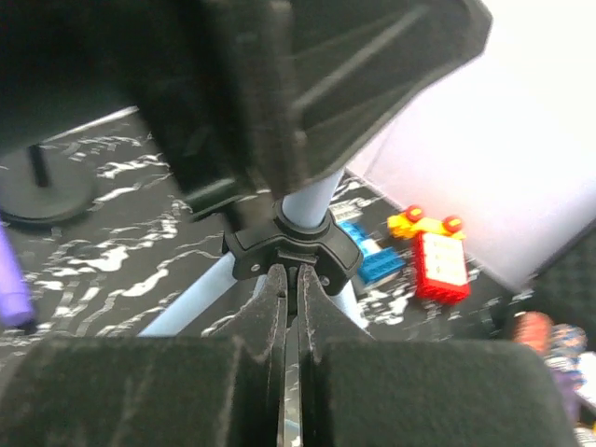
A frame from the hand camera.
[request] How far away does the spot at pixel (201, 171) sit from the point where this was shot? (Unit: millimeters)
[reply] 71 mm, roughly.
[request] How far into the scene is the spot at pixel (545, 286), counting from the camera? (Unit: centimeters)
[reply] 52 cm.
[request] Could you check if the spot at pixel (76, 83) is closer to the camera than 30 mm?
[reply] No
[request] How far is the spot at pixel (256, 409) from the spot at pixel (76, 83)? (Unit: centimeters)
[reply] Close to 6 cm.
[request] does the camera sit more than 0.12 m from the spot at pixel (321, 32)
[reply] No
